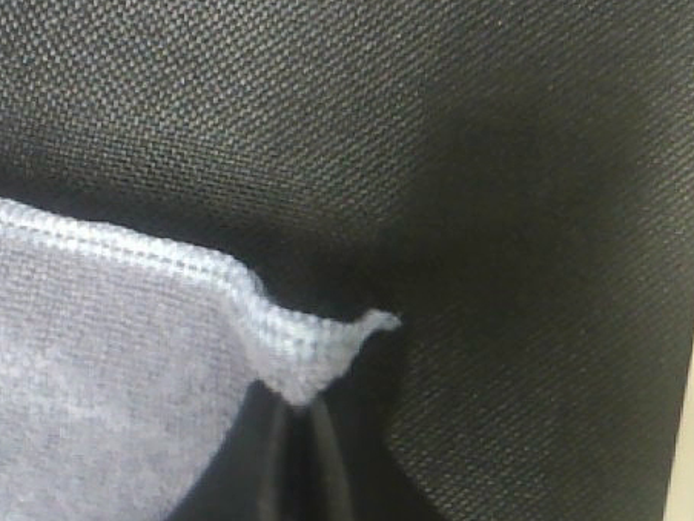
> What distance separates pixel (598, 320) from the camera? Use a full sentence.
By my estimate, pixel (598, 320) is 6 inches from the camera.
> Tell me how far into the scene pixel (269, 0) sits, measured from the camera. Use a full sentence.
Seen from the camera, pixel (269, 0) lies at a depth of 5 inches.
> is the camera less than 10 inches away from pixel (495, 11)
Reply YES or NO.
YES
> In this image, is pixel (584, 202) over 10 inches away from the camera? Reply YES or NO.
NO
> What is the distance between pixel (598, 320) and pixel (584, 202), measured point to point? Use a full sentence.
Measured in 3D, the distance from pixel (598, 320) to pixel (584, 202) is 1 inch.
